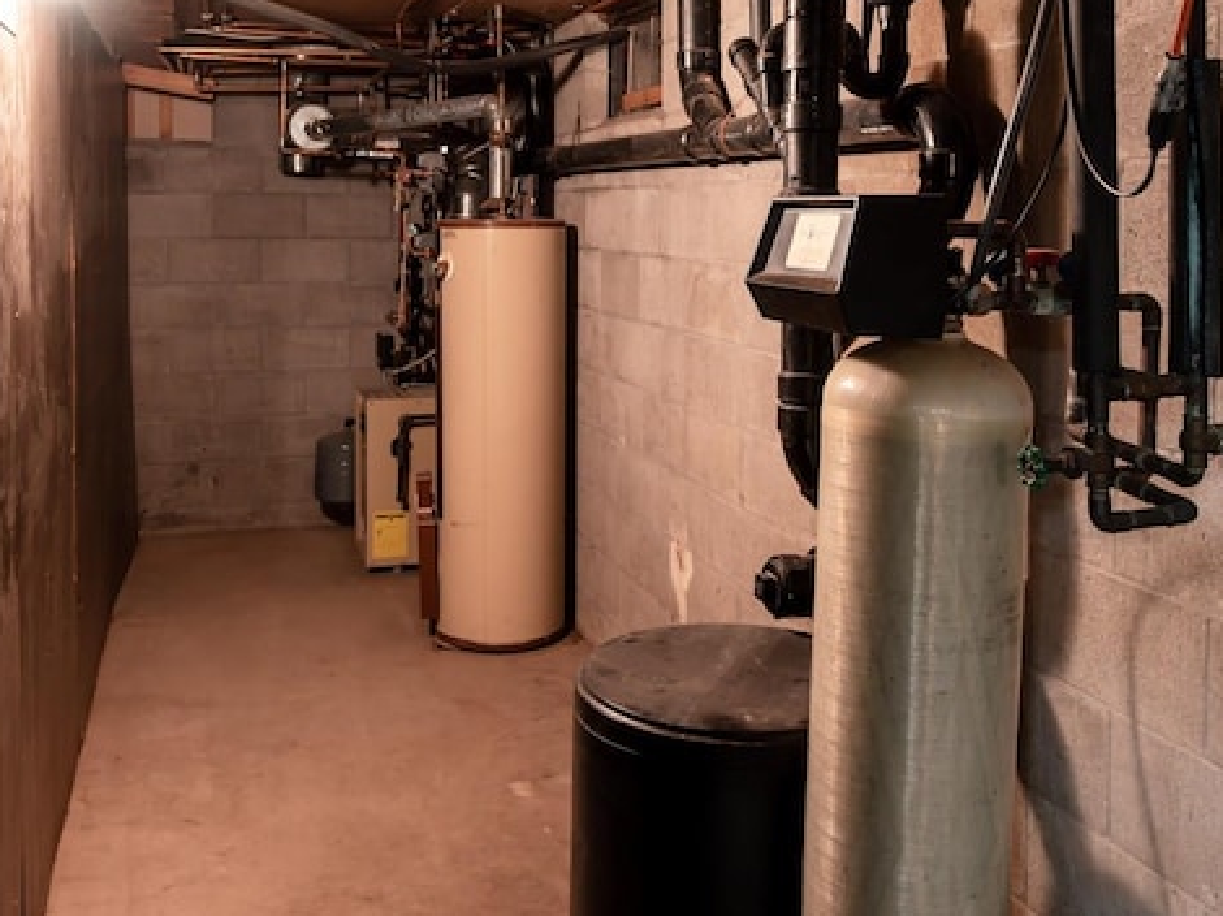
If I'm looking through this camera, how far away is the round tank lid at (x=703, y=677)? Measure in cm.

Somewhere near 266.7 cm.

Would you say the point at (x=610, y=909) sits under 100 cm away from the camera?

no

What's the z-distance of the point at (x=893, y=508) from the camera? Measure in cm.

Roughly 222.3 cm from the viewpoint.

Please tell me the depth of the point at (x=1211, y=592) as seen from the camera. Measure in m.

Close to 2.446 m.

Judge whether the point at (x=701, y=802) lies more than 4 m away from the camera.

no

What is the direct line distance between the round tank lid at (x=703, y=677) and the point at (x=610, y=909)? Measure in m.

About 0.402 m.

